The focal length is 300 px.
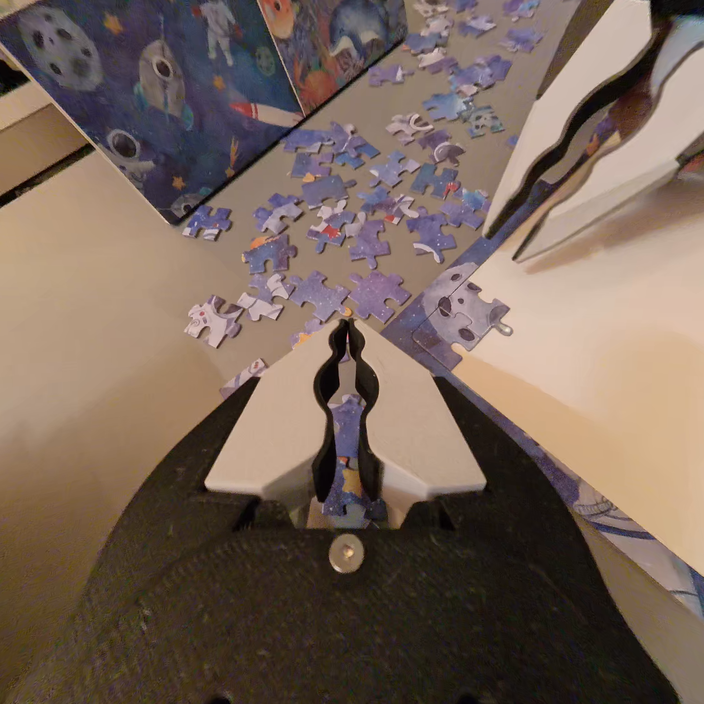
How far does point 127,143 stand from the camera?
19.0 cm

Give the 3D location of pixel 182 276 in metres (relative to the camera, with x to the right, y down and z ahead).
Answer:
(-0.120, -0.054, 0.210)

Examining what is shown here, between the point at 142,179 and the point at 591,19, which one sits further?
the point at 142,179

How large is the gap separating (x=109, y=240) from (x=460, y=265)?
0.263 m

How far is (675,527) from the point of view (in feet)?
0.430

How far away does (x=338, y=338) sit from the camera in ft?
0.399

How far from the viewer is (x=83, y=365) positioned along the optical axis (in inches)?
7.47

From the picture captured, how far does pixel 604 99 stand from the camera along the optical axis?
137 mm

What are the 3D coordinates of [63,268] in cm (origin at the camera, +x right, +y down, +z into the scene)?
(-21.6, -6.3, 22.2)

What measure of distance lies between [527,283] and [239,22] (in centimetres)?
26.2

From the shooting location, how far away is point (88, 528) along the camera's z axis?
0.503 feet

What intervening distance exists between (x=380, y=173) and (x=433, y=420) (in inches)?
8.52

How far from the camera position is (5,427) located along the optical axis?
179mm

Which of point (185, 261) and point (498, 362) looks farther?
point (185, 261)

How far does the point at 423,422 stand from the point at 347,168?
0.748ft

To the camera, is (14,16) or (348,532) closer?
(348,532)

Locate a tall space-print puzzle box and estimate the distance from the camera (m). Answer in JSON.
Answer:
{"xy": [133, 95], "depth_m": 0.183}

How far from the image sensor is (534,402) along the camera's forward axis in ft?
0.514
